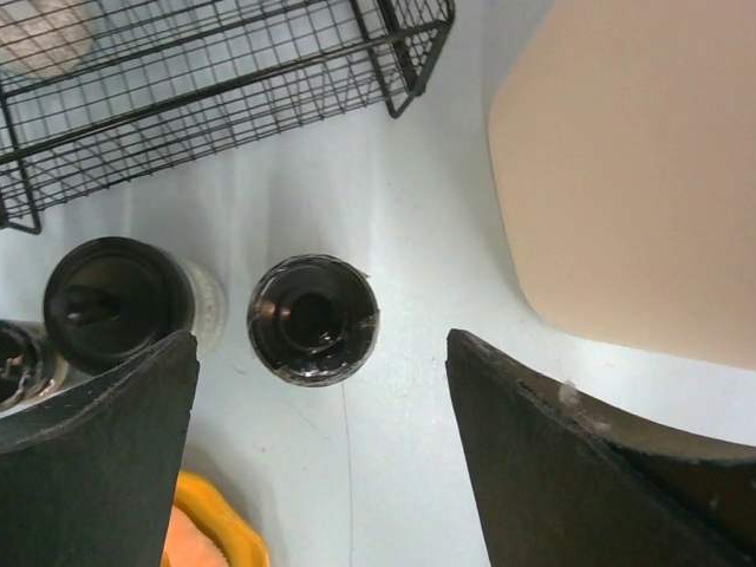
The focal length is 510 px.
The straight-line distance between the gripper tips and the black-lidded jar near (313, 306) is 6.7 cm.
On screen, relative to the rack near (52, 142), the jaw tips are lower.
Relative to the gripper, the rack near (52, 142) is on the left.
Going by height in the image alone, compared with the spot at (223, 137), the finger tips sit lower.
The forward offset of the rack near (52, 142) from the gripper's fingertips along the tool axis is 10.2 cm.
